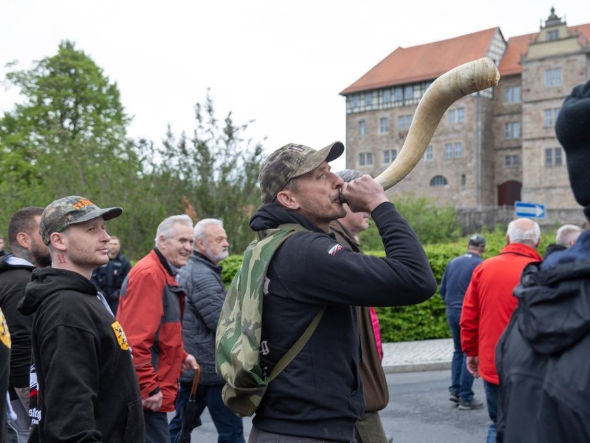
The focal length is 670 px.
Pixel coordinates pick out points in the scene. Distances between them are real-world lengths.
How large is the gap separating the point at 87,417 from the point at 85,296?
66 cm

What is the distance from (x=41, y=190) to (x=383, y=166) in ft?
147

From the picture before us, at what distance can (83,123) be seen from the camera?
3677 cm

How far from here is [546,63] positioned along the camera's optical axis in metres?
52.9

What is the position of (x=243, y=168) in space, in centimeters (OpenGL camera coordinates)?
(-129, 133, -1693)

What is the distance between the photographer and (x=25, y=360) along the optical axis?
4175 millimetres

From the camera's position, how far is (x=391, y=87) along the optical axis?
63498 mm

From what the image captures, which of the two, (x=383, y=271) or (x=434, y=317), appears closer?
(x=383, y=271)

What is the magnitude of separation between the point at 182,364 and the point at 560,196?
51.2 meters

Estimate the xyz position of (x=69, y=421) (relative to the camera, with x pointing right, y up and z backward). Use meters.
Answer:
(-1.00, -0.89, -3.03)

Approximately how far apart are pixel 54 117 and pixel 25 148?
2560 millimetres

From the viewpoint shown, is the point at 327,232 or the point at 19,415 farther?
the point at 19,415

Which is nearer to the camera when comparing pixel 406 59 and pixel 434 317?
pixel 434 317

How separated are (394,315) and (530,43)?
46699 millimetres

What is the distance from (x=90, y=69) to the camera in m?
38.7

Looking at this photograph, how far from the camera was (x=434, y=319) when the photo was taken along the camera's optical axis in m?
14.4

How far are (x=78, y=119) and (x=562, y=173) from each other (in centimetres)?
3630

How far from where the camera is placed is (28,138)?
35.6 metres

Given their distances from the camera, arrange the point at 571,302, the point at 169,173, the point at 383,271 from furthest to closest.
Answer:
1. the point at 169,173
2. the point at 383,271
3. the point at 571,302

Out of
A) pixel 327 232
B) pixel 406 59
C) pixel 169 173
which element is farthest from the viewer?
pixel 406 59

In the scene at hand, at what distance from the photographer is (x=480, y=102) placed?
56.9m

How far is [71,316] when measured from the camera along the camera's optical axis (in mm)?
3303

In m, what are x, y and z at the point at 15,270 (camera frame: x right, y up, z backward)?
(-1.88, -0.33, -4.59)
